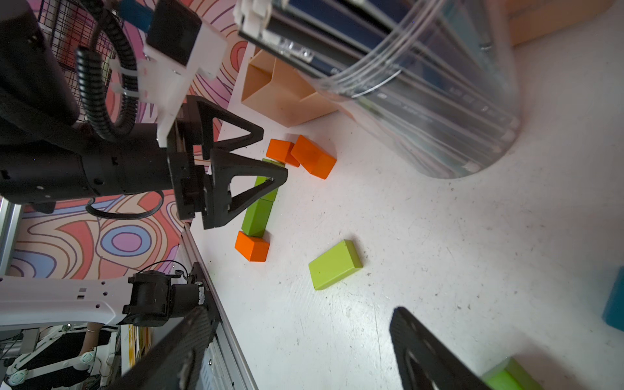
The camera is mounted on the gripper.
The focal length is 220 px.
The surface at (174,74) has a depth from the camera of 15.5 cm.
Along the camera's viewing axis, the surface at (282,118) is 34.3 cm out.
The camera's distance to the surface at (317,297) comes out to 26.2 cm.
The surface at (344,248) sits 23.1 cm from the camera.
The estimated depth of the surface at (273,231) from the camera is 35.6 cm.
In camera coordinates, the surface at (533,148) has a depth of 15.1 cm.
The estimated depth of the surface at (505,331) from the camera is 14.3 cm.
